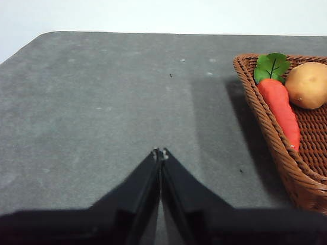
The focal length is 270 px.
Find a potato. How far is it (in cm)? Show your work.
Position in the image: (310, 84)
Endpoints: (304, 63), (319, 107)
Apparent size = sqrt((319 - 304)^2 + (107 - 63)^2) = 46 px
Real size ≈ 6.6 cm
Depth = focal length * real size / apparent size = 270 * 6.6 / 46 = 38.7 cm
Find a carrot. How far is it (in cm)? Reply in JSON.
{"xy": [281, 111], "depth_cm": 33.4}
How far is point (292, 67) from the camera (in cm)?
42.7
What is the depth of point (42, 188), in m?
0.272
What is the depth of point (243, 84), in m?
0.352
